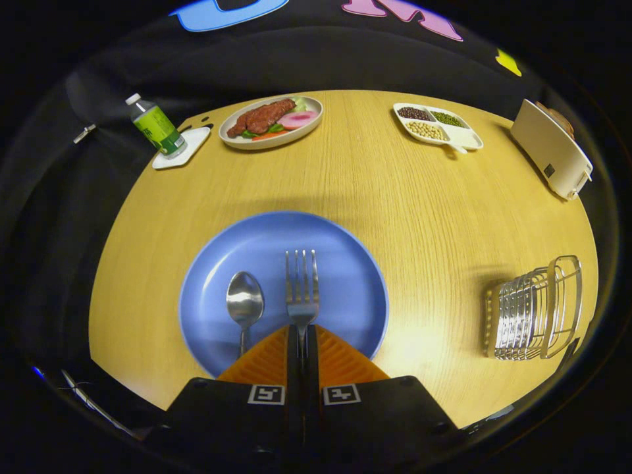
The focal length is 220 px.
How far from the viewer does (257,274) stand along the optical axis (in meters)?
0.213

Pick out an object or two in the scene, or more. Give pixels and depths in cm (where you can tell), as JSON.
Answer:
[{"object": "blue plate", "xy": [247, 243], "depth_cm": 22.7}, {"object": "metal fork", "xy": [301, 283], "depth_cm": 19.3}, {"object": "white toaster", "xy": [551, 149]}, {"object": "metal spoon", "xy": [245, 300], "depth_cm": 19.4}, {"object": "green-labelled bottle", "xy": [157, 126], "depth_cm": 28.4}, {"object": "wire cutlery holder", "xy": [533, 309]}]

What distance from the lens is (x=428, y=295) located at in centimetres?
18.9

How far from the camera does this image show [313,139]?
1.061ft

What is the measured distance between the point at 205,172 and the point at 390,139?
1.024 ft

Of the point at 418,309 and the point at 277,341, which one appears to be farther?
the point at 418,309

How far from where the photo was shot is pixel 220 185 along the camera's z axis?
0.296 m

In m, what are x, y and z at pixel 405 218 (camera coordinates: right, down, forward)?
(0.103, -0.025, 0.233)

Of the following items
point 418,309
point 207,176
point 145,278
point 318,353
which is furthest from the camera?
point 207,176

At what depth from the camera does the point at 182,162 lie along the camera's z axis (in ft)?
1.116

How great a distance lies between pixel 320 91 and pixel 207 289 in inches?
22.22

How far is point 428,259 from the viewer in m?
0.207

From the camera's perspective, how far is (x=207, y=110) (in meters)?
0.505

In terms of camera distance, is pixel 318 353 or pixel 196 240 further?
pixel 196 240

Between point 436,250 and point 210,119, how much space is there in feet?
2.013

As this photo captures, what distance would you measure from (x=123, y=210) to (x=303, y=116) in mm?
431

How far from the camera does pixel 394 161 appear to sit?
276 millimetres

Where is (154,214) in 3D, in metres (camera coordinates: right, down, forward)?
(-0.273, -0.047, 0.291)
